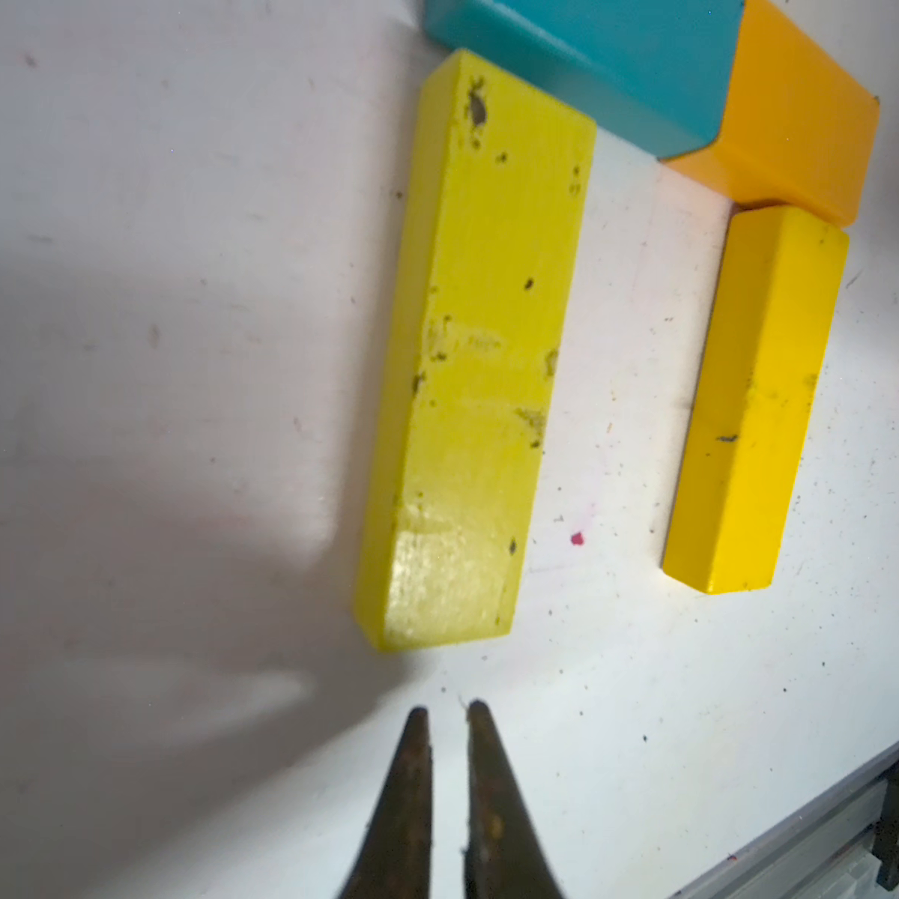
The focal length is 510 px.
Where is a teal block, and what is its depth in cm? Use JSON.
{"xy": [629, 61], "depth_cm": 8.6}
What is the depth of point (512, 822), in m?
0.067
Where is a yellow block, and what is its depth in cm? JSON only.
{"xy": [500, 144], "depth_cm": 7.8}
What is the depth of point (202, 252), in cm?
7.2
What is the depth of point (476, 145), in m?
0.076
